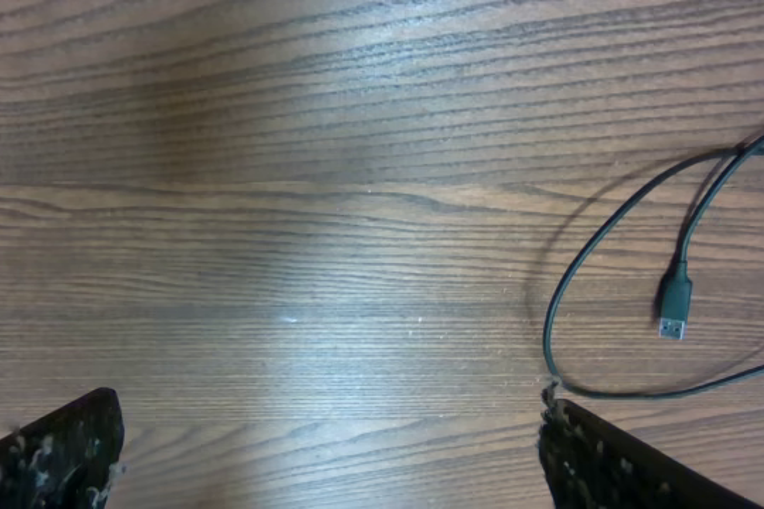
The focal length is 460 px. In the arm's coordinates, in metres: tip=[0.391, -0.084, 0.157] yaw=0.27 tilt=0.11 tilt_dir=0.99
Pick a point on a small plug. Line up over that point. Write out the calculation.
Small plug: pixel (678, 284)
Where the gripper would land: (313, 202)
Error right in the picture ≈ 0.219 m
Error up in the picture ≈ -0.051 m
Picture right, in the arm's axes = (cos(yaw), sin(yaw)) = (cos(0.27), sin(0.27)) = (0.964, 0.267)
Picture up, in the arm's axes = (-sin(yaw), cos(yaw)) = (-0.267, 0.964)
Move = error right · picture right + error up · picture up = 0.219 · (0.964, 0.267) + (-0.051) · (-0.267, 0.964) = (0.225, 0.009) m
New position = tip + move = (0.391, -0.084) + (0.225, 0.009) = (0.616, -0.075) m
Length of the move = √(0.225² + 0.009²) = 0.225 m
Lined up before moving (within 0.02 m)? 0.225 ≥ 0.02, so no
